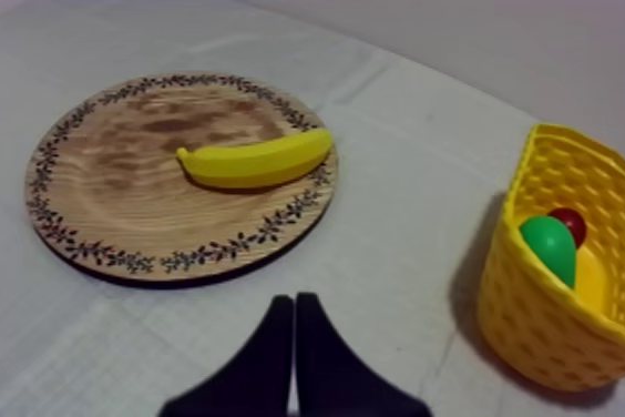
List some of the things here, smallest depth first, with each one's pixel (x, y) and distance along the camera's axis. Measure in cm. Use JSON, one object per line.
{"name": "green plastic egg", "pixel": [547, 236], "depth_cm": 31.1}
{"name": "round wooden plate", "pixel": [108, 190], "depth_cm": 35.1}
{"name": "red ball", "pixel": [570, 217], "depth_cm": 35.1}
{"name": "yellow banana", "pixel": [282, 160], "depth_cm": 35.9}

